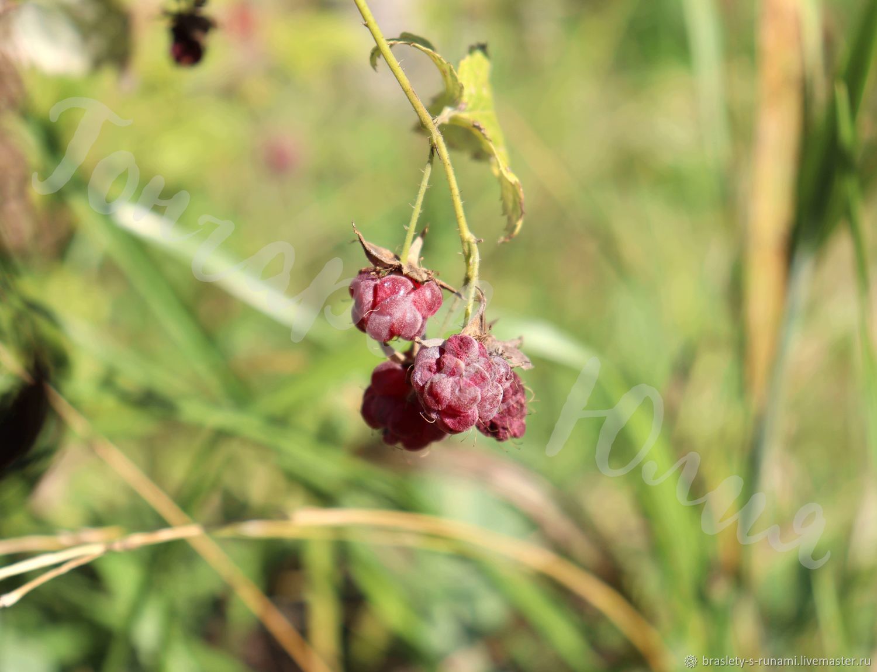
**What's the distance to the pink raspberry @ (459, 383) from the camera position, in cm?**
13.6 cm.

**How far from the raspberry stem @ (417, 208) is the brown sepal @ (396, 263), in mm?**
9 mm.

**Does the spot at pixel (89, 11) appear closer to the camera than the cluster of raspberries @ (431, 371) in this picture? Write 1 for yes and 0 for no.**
0

